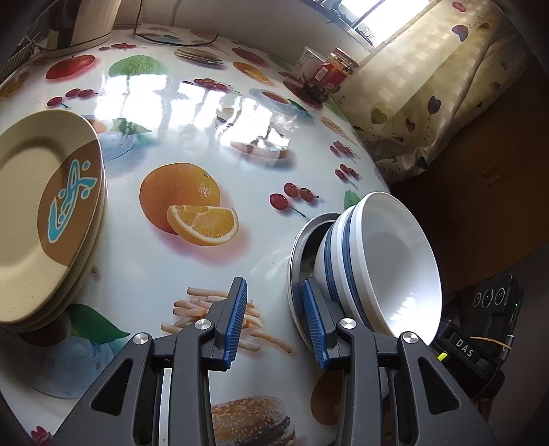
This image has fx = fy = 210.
farther from camera: point (188, 183) or point (441, 127)?
point (441, 127)
How far is point (150, 227) from me, looking through this camera in mm? Roughly is fine. Say it as you would aloud.
one hundred twenty-six millimetres
In this picture, how far from the camera is point (410, 166) in mm? Roughly is fine. Say it as you would aloud.
five hundred sixty millimetres
Which sits closer to the camera, point (443, 245) or point (324, 220), in this frame?
point (324, 220)
distance from camera to point (234, 250) in mm? Roughly is fine. Say it as you would aloud.
one hundred fifty-four millimetres
